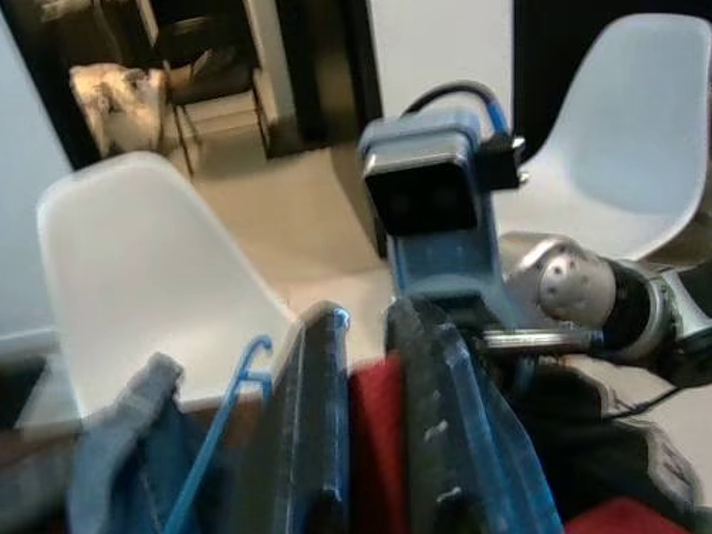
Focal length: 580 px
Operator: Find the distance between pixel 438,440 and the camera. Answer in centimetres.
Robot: 7.0
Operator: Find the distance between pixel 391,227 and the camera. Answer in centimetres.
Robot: 24.5
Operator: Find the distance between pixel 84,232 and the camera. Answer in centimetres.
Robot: 87.3
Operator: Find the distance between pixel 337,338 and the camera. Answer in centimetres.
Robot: 9.1
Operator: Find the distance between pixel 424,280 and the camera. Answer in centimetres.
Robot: 26.6
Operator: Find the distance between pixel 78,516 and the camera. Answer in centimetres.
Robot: 40.0
